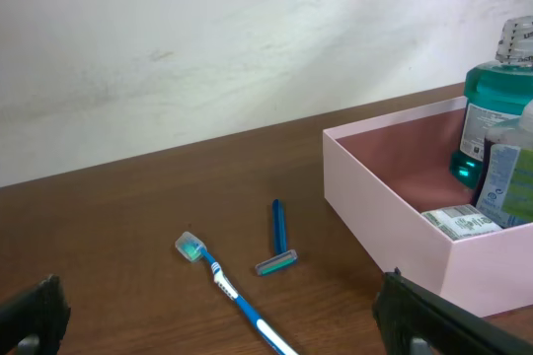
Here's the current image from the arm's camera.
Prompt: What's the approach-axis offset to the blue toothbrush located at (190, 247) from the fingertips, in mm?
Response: 215

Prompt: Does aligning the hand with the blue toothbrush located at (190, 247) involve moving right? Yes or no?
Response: No

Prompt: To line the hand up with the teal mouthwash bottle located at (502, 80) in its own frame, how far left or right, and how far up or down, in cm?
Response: right: 26.0, up: 2.4

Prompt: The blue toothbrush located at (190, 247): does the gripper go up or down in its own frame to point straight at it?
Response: down

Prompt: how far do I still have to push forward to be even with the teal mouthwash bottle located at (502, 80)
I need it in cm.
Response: 23.6

